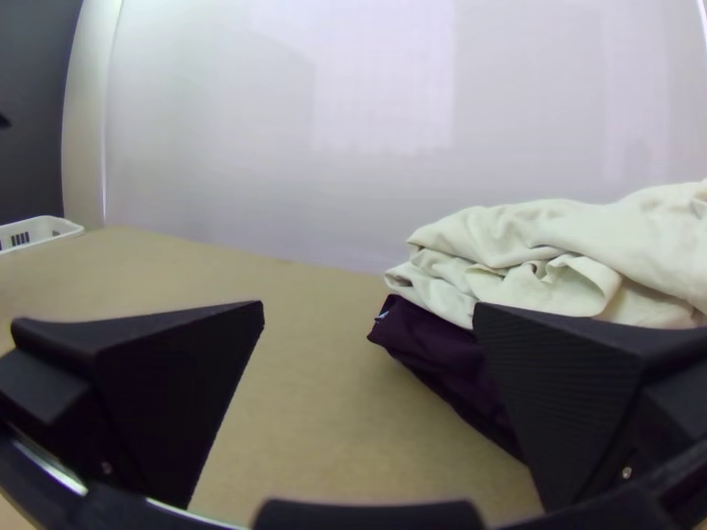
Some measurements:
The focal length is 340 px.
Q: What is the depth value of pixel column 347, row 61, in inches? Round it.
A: 24 in
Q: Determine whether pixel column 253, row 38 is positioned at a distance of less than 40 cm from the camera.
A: No
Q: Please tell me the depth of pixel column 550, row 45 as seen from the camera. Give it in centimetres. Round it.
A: 47 cm
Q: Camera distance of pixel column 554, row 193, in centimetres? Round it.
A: 56 cm
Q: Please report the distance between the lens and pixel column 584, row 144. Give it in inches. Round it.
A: 20 in
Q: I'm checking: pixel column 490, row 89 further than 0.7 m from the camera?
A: No
